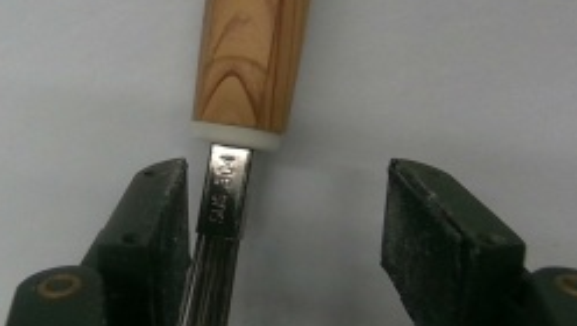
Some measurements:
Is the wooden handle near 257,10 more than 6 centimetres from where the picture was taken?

Yes.

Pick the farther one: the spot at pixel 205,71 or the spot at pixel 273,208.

The spot at pixel 273,208.

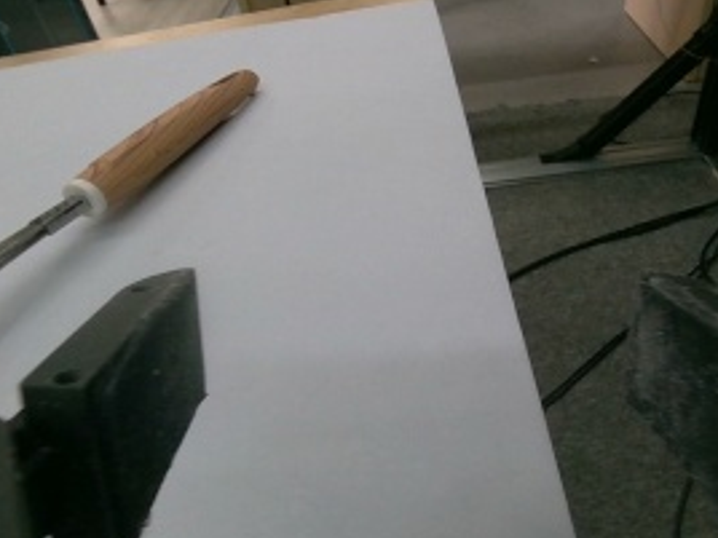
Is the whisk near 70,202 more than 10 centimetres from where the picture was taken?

Yes.

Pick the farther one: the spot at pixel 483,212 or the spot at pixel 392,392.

The spot at pixel 483,212.

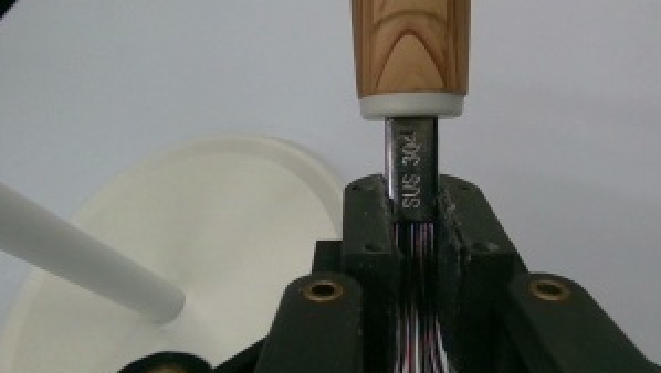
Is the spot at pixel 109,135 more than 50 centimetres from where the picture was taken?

No.

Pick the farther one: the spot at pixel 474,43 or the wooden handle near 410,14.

The spot at pixel 474,43.

